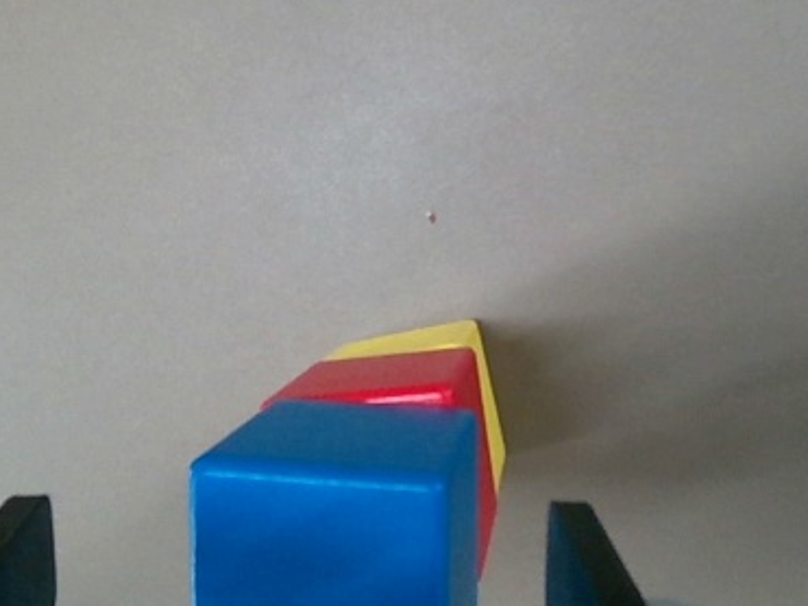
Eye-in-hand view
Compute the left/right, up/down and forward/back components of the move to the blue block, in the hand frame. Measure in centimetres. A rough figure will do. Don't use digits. right: zero centimetres, up: one centimetre, back: one centimetre
